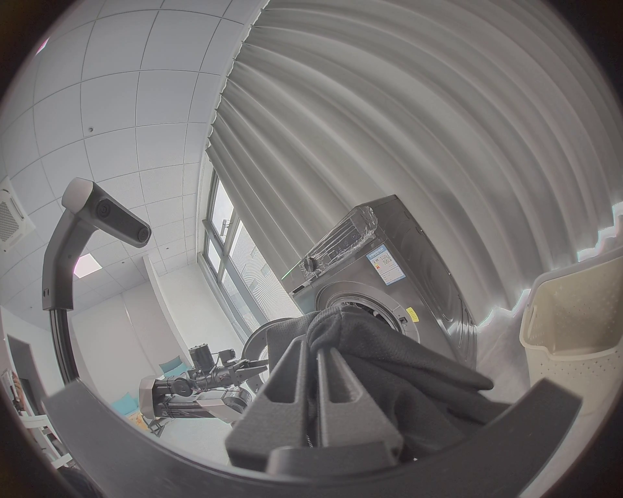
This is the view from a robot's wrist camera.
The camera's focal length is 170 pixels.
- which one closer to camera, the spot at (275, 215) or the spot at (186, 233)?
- The spot at (275, 215) is in front.
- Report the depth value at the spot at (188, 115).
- 1.31 m.
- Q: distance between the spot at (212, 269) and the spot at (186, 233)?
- The distance is about 1.11 m.
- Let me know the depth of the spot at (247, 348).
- The depth is 0.66 m.
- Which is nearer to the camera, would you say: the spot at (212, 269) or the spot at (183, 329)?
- The spot at (183, 329).
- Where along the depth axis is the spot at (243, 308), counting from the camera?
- The camera is 3.25 m from the spot at (243, 308).
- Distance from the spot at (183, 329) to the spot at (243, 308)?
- My estimate is 1.48 m.
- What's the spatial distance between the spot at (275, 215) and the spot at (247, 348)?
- Best guess: 0.96 m.
